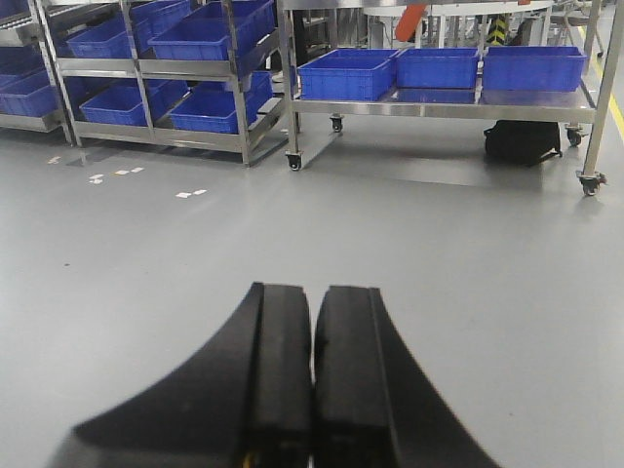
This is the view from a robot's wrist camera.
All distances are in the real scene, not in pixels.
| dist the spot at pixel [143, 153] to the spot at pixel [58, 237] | 1.01 m. |
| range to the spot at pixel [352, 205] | 2.14 m. |
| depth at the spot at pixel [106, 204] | 2.31 m. |
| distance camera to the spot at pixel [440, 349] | 1.32 m. |
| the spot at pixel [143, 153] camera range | 2.93 m. |
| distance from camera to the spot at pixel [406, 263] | 1.71 m. |
